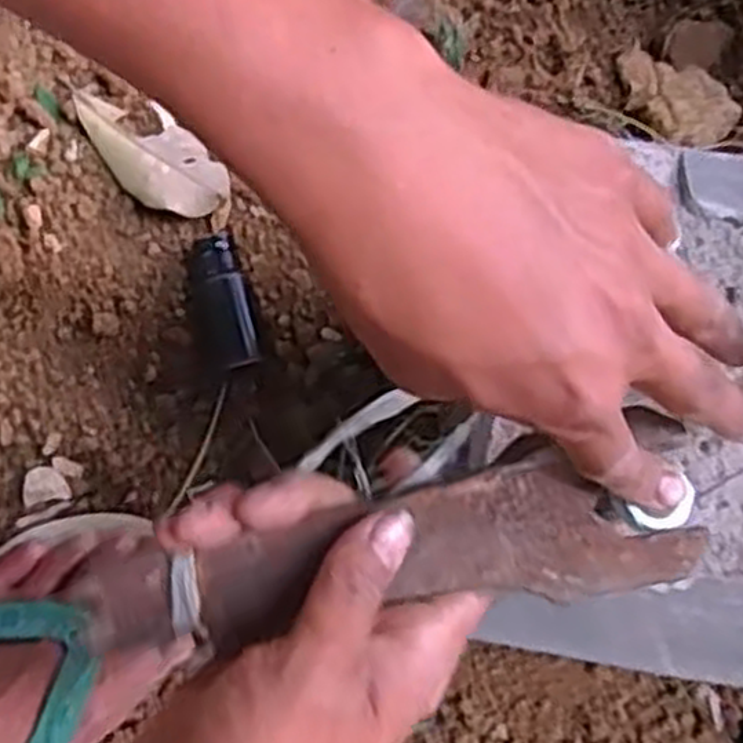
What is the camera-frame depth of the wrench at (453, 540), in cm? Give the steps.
Edges: (90, 622), (696, 528)
True span across the line of sight ≈ 20.7 cm
Span in the image = √((696 − 90)² + (622 − 528)²) = 613 px
Focal length ≈ 1010 px
Depth = focal length × true span ÷ span in the image = 1010 × 20.7 ÷ 613 = 34.1 cm
